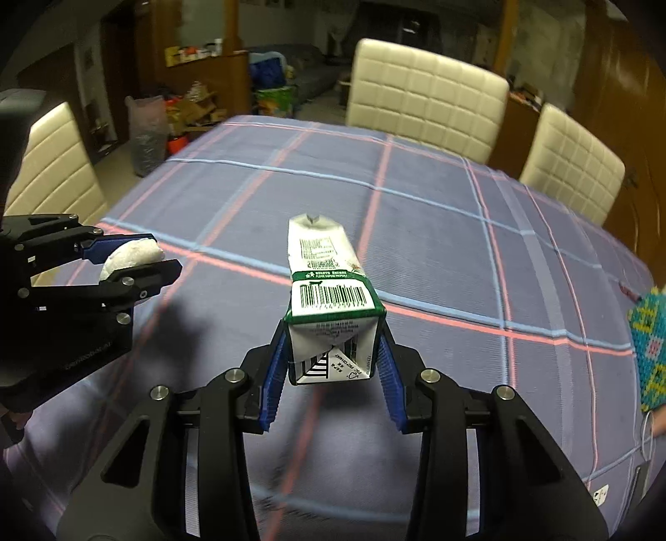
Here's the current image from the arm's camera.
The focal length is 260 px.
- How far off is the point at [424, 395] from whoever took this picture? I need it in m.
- Close to 0.070 metres.
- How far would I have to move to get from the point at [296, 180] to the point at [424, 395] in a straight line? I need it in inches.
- Roughly 11.7 inches in a straight line.
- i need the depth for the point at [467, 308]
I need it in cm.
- Around 21.1 centimetres.
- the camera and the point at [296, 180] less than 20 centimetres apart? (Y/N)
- N
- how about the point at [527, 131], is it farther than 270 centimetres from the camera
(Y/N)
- N
